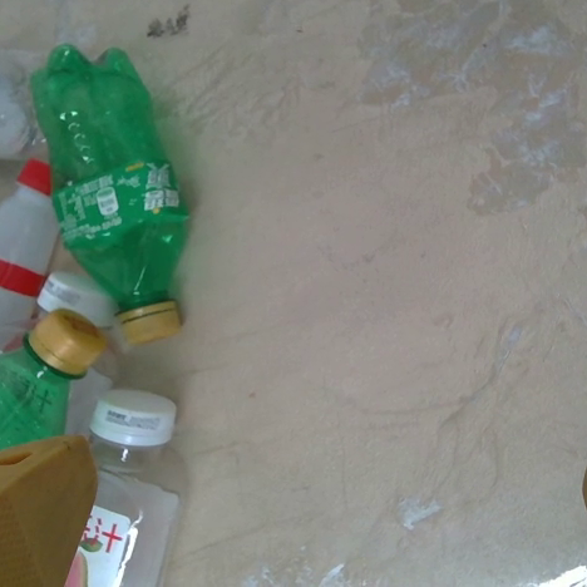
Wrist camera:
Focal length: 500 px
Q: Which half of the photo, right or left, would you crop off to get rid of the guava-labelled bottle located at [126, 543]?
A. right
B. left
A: B
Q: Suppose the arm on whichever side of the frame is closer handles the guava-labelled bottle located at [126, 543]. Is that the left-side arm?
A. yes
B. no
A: A
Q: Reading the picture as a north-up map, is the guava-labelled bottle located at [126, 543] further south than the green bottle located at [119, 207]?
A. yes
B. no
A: A
